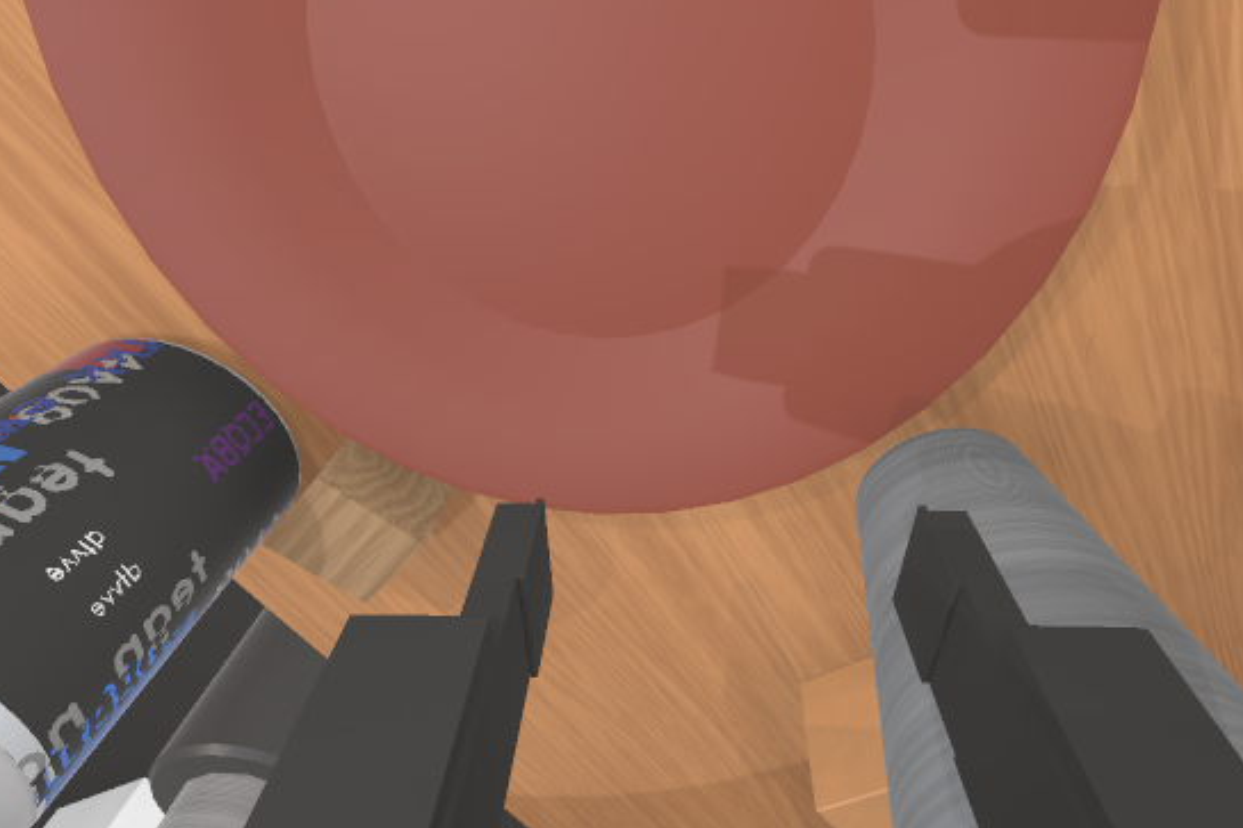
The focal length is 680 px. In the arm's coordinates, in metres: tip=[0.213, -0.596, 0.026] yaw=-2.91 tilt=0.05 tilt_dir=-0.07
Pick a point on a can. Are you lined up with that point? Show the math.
Can: pixel (83, 562)
Where the gripper would land: (718, 306)
Error right in the picture ≈ -0.134 m
Error up in the picture ≈ -0.035 m
Picture right, in the arm's axes = (cos(yaw), sin(yaw)) = (cos(-2.91), sin(-2.91)) = (-0.973, -0.230)
Picture up, in the arm's axes = (-sin(yaw), cos(yaw)) = (0.230, -0.973)
Move = error right × picture right + error up × picture up = -0.134 × (-0.973, -0.230) + (-0.035) × (0.230, -0.973) = (0.122, 0.065) m
New position = tip + move = (0.213, -0.596) + (0.122, 0.065) = (0.335, -0.531) m
Distance to move = √(0.122² + 0.065²) = 0.138 m
Lined up (within 0.02 m)? 0.138 ≥ 0.02, so no
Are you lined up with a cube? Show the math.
Cube: pixel (359, 521)
Where the gripper would land: (718, 306)
Error right in the picture ≈ -0.096 m
Error up in the picture ≈ -0.055 m
Picture right, in the arm's axes = (cos(yaw), sin(yaw)) = (cos(-2.91), sin(-2.91)) = (-0.973, -0.230)
Picture up, in the arm's axes = (-sin(yaw), cos(yaw)) = (0.230, -0.973)
Move = error right × picture right + error up × picture up = -0.096 × (-0.973, -0.230) + (-0.055) × (0.230, -0.973) = (0.081, 0.076) m
New position = tip + move = (0.213, -0.596) + (0.081, 0.076) = (0.294, -0.520) m
Distance to move = √(0.081² + 0.076²) = 0.111 m
Lined up (within 0.02 m)? 0.111 ≥ 0.02, so no
